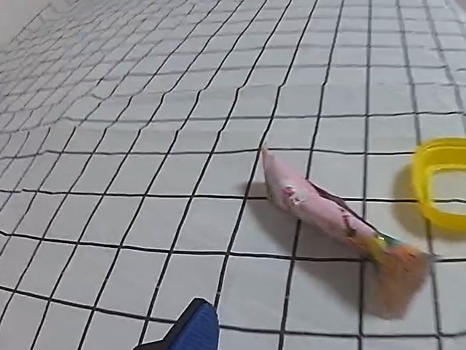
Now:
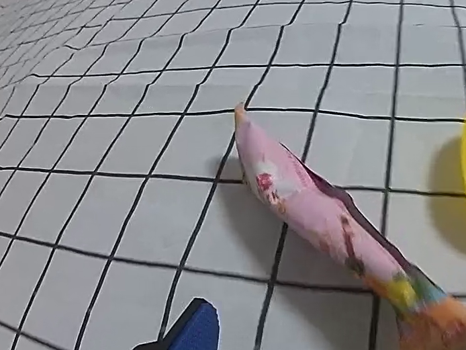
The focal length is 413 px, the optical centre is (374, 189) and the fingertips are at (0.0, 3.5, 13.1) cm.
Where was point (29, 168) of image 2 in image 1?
[80, 192]
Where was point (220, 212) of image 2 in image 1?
[251, 218]
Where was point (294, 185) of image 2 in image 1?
[307, 192]
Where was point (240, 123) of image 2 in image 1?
[264, 156]
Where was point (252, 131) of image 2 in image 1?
[275, 162]
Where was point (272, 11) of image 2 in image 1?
[268, 73]
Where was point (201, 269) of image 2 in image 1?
[243, 253]
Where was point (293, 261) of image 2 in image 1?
[306, 244]
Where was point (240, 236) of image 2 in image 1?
[267, 231]
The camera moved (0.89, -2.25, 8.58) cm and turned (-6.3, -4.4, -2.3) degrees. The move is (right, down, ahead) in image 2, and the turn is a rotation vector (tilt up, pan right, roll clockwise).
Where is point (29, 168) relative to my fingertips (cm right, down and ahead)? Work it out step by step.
In image 1: (80, 192)
Lens distortion: too large to triangulate
Depth by eye: about 18.8 cm
Right of the camera: about -21.3 cm
Down from the camera: about -1.3 cm
From the fingertips = (right, down, depth) - fingertips = (-21.3, -1.3, 18.8) - (0.0, 3.5, 13.1) = (-21.3, -4.8, 5.7) cm
If I closed now, would that point be between the fingertips? no
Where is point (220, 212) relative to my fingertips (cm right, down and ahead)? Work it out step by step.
In image 1: (251, 218)
Lens distortion: small
With the camera's turn undone = (251, 218) rotated by (6.3, 4.4, 2.3) degrees = (285, 168)
Shift in x = 285 - 220 = 65 px
Pixels from centre = 285 - 374 = -89 px
Depth = (focal length * move right - pixels from centre * move ahead) / shift = (413 * 0.89 - (-89) * 8.58) / 65 = (367.57 - (-763.62)) / 65 = 1131.19 / 65 = 17.4 cm
Right of the camera: about -6.8 cm
Down from the camera: about 1.0 cm
From the fingertips = (right, down, depth) - fingertips = (-6.8, 1.0, 17.4) - (0.0, 3.5, 13.1) = (-6.8, -2.5, 4.3) cm
If I closed now, would that point be between the fingertips? no
